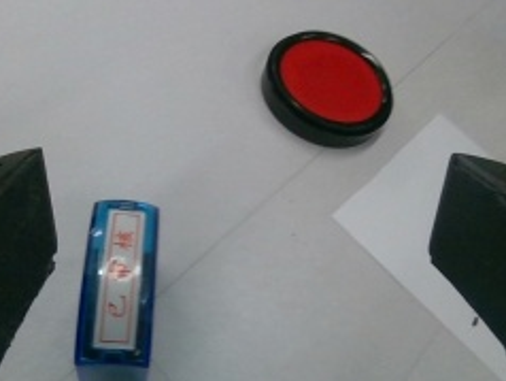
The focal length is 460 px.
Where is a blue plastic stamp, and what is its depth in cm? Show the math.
Position in the image: (113, 341)
Edge pixels: (82, 294), (151, 300)
Span in pixels = √((151 - 82)² + (300 - 294)²) = 69 px
Actual span ≈ 1.8 cm
Depth = focal length × actual span / span in pixels = 460 × 1.8 / 69 = 12.0 cm
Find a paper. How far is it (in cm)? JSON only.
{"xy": [385, 213], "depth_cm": 22.0}
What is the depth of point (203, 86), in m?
0.232
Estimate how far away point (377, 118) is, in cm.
23.0
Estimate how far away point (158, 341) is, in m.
0.171
